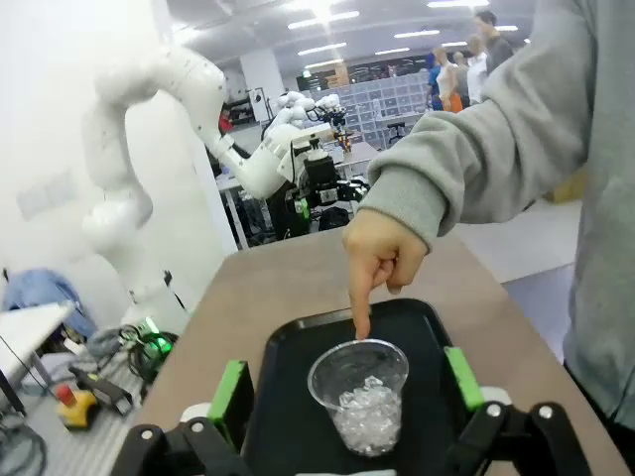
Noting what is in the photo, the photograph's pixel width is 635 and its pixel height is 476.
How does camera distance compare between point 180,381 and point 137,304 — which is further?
point 137,304

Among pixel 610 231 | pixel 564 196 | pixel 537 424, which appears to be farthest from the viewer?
pixel 564 196

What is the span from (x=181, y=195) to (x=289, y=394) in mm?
1526

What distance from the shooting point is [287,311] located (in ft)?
2.10

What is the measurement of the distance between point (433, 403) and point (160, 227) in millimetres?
1756

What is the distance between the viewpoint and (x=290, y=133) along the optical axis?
0.68 metres

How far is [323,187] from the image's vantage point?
620 mm

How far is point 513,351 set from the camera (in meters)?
0.41

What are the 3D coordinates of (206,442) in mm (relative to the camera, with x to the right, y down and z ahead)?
(-32, 55, 87)

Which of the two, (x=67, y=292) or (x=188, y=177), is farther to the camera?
(x=67, y=292)

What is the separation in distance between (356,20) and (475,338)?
5176 millimetres

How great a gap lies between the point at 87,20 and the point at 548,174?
2164mm

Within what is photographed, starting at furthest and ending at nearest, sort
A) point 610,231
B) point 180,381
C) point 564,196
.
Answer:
point 564,196 > point 180,381 > point 610,231

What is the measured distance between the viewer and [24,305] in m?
1.76

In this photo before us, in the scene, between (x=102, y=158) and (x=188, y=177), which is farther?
(x=188, y=177)

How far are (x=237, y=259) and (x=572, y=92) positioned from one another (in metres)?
0.83

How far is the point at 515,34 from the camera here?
4.65 meters

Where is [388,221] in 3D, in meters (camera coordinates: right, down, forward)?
(0.065, -0.026, 0.320)

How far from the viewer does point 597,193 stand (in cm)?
32.3

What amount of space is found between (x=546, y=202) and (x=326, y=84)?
4135mm

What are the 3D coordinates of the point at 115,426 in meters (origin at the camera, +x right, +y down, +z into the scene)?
(-0.409, 0.359, 0.574)

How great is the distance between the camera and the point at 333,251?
83.3 cm

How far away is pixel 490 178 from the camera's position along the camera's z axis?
1.170 ft
